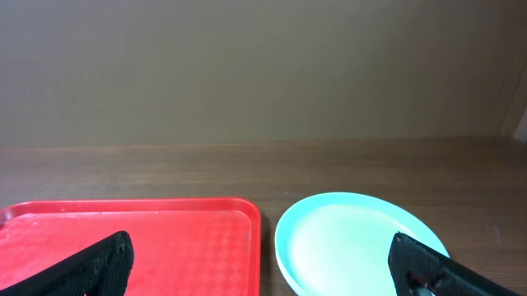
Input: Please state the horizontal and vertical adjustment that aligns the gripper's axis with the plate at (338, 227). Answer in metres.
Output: Shift 0.100 metres right and 0.170 metres down.
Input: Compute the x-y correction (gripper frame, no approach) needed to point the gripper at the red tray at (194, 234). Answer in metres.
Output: Shift 0.091 metres left and 0.187 metres down.
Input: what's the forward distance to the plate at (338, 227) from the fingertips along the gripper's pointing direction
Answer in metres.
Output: Around 0.203 metres to go.
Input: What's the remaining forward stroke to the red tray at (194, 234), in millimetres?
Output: Close to 207 millimetres.
